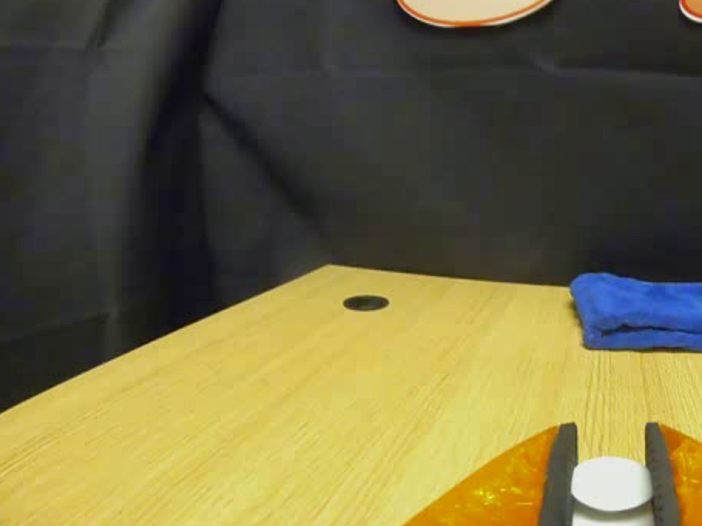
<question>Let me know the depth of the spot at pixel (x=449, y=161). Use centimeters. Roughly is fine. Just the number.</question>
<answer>67</answer>
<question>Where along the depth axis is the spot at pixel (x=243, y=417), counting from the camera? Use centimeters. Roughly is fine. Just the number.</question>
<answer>39</answer>
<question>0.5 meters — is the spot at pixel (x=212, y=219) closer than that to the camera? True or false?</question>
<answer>False</answer>
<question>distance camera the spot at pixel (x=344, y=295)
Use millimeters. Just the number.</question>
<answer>701</answer>
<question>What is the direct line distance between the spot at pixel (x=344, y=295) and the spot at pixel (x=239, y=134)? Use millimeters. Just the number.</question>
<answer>367</answer>
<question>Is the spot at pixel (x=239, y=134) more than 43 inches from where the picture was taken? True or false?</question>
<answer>False</answer>
